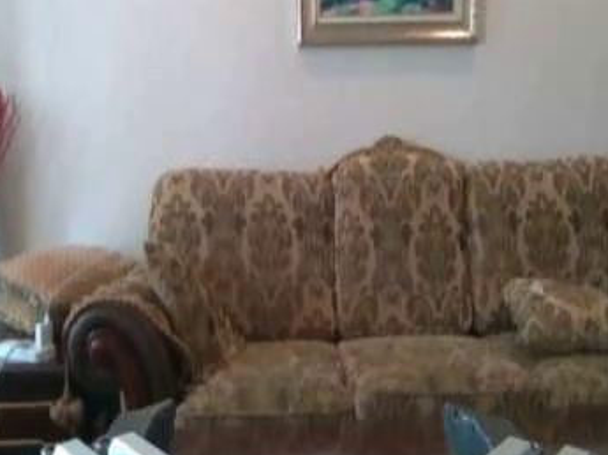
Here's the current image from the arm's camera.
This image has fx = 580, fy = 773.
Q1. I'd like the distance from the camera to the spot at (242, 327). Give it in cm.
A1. Around 226.4 cm.

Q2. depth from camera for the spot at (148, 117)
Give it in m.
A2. Around 2.608 m.

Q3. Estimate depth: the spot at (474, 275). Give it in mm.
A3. Around 2351 mm.

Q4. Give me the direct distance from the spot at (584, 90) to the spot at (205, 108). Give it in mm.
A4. Around 1757 mm.

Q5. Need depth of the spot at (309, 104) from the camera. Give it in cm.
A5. Around 264.3 cm.

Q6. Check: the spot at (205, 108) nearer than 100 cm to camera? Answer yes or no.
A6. No.

